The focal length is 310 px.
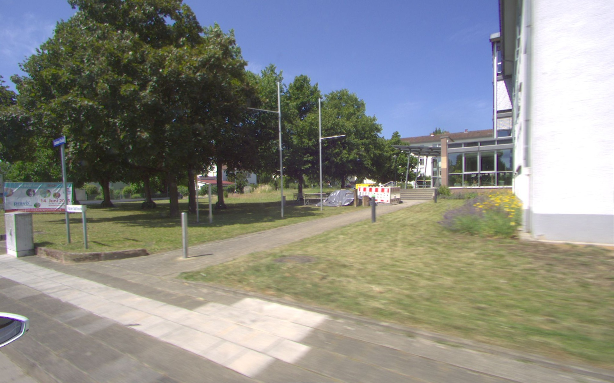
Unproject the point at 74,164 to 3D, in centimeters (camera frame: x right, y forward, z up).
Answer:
(-880, 1185, 119)

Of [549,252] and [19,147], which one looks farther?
[19,147]

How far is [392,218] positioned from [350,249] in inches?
229

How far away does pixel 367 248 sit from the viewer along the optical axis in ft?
21.2

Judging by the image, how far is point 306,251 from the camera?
21.6ft

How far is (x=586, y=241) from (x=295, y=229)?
7094mm

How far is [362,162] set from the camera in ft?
121

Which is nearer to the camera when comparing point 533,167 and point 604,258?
point 604,258

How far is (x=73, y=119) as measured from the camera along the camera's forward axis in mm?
10386

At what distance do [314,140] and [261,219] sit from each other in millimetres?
15073

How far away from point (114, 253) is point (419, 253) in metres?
6.17

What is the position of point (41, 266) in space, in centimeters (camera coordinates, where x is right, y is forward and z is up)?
(-532, 627, -133)

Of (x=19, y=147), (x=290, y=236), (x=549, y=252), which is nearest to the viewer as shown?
(x=549, y=252)

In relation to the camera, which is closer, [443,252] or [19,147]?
[443,252]

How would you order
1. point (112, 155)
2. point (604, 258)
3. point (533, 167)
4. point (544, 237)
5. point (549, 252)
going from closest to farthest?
point (604, 258), point (549, 252), point (544, 237), point (533, 167), point (112, 155)

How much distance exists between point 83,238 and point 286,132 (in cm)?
2462

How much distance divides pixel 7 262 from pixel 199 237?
157 inches

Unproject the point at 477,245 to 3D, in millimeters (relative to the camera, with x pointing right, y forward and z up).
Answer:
(3279, 6036, -897)

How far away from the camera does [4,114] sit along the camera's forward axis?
37.8 ft

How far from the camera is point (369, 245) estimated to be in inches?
266

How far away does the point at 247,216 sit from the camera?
15375 mm

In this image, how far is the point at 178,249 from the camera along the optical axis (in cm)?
747

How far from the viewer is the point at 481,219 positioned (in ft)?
24.2
